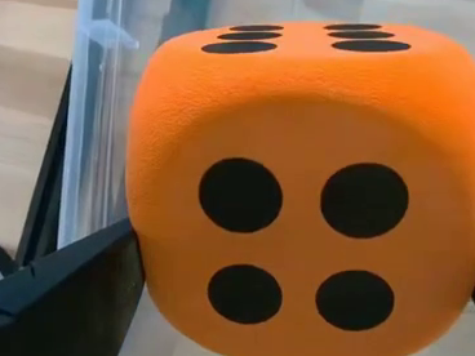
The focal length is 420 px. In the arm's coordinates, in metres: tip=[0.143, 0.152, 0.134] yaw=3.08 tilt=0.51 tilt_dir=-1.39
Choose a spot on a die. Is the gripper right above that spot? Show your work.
Die: at (310, 138)
Going straight down, the gripper lands at: (305, 228)
Offset right in the picture ≈ 0.003 m
Offset up in the picture ≈ 0.018 m
Picture right, in the arm's axes = (cos(yaw), sin(yaw)) = (cos(3.08), sin(3.08)) = (-0.998, 0.062)
Picture up, in the arm's axes = (-sin(yaw), cos(yaw)) = (-0.062, -0.998)
Move = offset right * picture right + offset up * picture up = 0.003 * (-0.998, 0.062) + 0.018 * (-0.062, -0.998) = (-0.004, -0.018) m
Target = tip + move = (0.143, 0.152) + (-0.004, -0.018) = (0.139, 0.134) m
Length of the move = sqrt((-0.004)^2 + (-0.018)^2) = 0.018 m
Lined up (within 0.02 m)? 0.018 < 0.02, so yes
